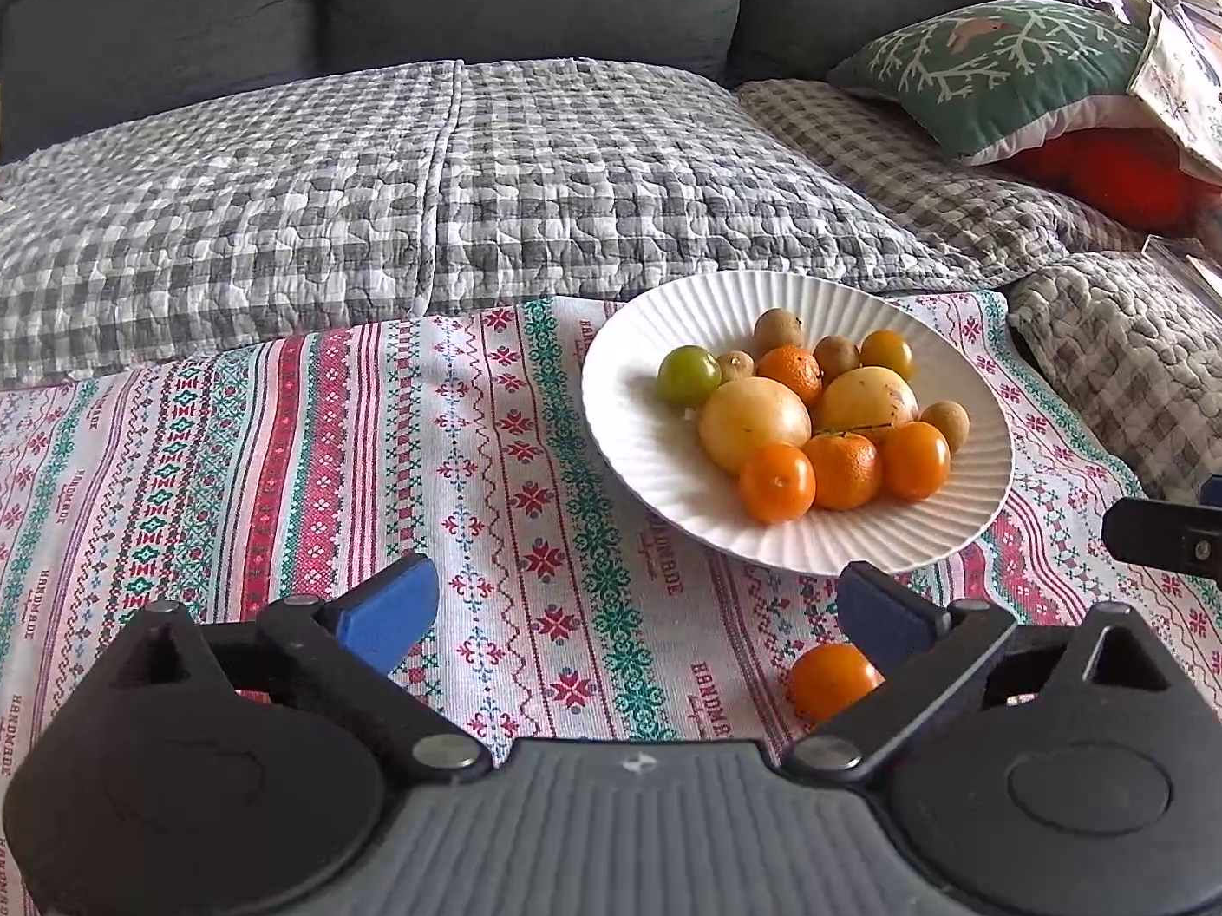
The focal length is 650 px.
Question: The green cushion seen at 996,77 would fall on which page of a book spread, right or left, if the image is printed as-is?
Answer: right

Question: If the robot turned its wrist camera as little as possible so that the green cushion seen at 996,77 just slipped out of view, would it turn right or left?
Answer: left

